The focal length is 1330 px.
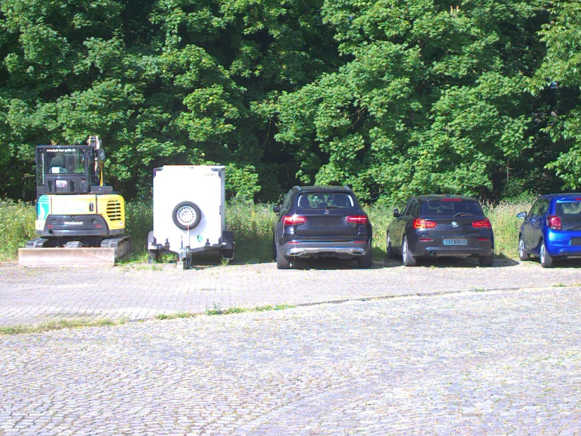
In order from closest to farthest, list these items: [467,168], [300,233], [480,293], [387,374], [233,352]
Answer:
[387,374] → [233,352] → [480,293] → [300,233] → [467,168]

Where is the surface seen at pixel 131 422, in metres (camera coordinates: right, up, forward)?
(-1.06, -1.36, 8.90)

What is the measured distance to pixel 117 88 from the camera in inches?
1447

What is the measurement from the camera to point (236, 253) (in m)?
28.2

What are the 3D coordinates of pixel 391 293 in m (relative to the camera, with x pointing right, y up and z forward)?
(1.57, -1.16, 20.60)

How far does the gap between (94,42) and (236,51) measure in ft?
16.8

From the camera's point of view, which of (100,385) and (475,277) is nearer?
(100,385)

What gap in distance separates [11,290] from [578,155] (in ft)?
68.7

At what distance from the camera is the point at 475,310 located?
17.2m

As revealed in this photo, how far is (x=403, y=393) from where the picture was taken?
10287 mm

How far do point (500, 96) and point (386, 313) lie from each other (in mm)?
22124

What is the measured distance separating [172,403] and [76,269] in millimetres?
16704

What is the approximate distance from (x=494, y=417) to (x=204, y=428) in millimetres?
1947

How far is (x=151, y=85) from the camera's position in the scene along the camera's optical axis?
37536 mm

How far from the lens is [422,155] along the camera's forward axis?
39.4 m

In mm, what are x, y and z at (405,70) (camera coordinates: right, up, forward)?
(3331, 4238, 38481)

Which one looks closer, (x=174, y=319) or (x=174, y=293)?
(x=174, y=319)

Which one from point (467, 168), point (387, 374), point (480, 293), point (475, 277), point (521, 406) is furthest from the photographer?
point (467, 168)

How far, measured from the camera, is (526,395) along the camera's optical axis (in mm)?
9805

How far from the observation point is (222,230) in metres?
27.1

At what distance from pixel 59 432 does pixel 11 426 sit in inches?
19.2

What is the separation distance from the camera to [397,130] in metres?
39.3

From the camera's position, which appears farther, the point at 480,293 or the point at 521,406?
the point at 480,293
